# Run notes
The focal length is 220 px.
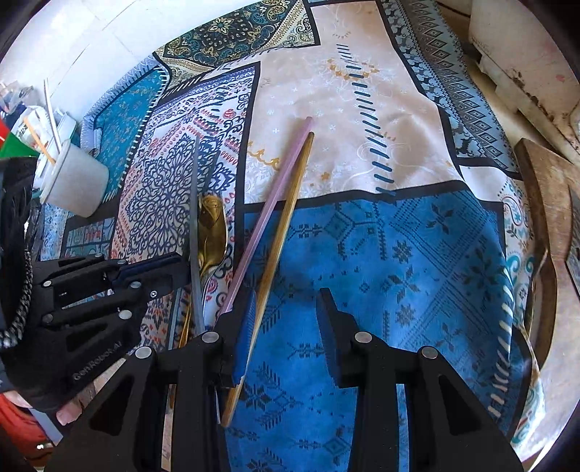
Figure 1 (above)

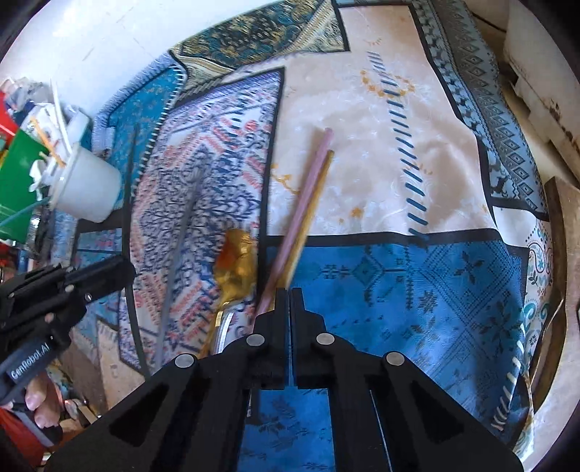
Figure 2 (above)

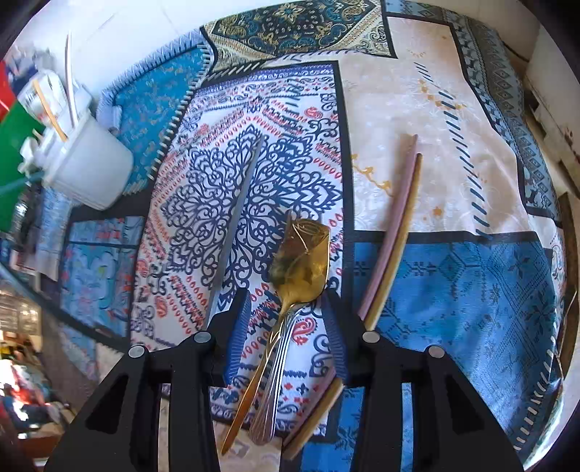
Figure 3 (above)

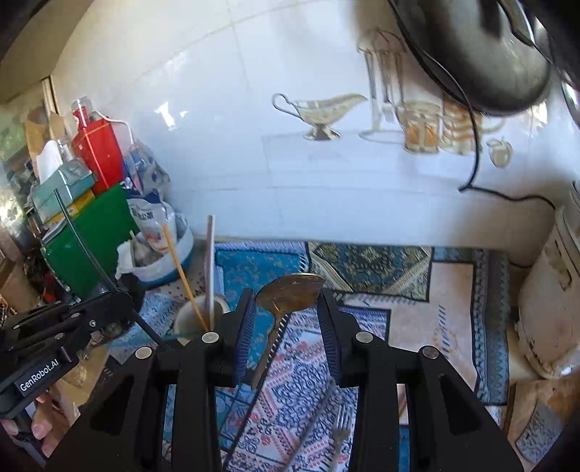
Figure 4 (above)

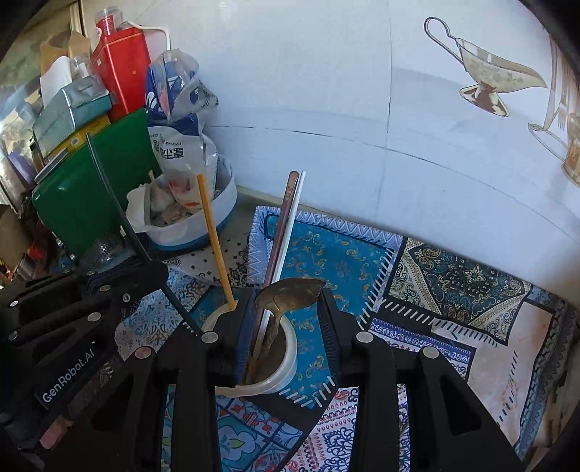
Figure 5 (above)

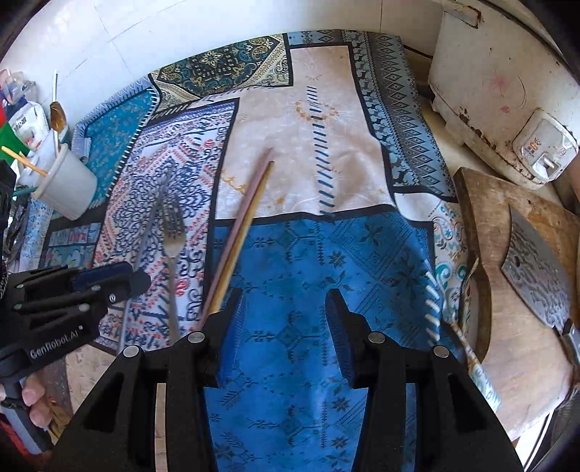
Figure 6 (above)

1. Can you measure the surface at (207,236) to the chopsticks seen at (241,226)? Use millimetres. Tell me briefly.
approx 33 millimeters
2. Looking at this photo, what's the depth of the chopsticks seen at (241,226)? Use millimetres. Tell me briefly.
Close to 187 millimeters.
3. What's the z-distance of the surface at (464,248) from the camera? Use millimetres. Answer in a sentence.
It's about 156 millimeters away.
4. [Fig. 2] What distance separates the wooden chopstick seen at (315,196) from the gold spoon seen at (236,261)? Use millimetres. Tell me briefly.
Approximately 67 millimeters.
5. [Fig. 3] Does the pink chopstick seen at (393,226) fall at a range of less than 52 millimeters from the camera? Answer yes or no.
No
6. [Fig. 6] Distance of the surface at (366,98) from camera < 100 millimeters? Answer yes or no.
No
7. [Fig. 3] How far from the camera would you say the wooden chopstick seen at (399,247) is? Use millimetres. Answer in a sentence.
The wooden chopstick seen at (399,247) sits about 119 millimeters away.
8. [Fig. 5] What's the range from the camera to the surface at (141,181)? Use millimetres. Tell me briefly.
366 millimeters from the camera.
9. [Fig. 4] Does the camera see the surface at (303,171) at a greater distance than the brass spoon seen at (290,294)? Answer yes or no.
Yes
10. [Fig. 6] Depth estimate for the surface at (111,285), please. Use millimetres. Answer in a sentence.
That's 117 millimeters.
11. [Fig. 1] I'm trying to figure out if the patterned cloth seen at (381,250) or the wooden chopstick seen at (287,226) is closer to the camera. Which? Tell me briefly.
the patterned cloth
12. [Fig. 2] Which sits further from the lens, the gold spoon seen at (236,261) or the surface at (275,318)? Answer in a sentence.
The gold spoon seen at (236,261) is more distant.
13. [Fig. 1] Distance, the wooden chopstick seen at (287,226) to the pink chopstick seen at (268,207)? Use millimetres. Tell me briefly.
Straight line: 18 millimeters.
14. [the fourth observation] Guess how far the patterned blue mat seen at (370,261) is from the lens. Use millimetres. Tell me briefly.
About 391 millimeters.
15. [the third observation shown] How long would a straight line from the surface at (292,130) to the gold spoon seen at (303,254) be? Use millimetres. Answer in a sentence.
That's roughly 104 millimeters.
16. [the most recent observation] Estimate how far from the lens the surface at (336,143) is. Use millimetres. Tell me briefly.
Maybe 211 millimeters.
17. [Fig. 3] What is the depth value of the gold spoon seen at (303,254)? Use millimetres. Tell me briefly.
Maybe 121 millimeters.
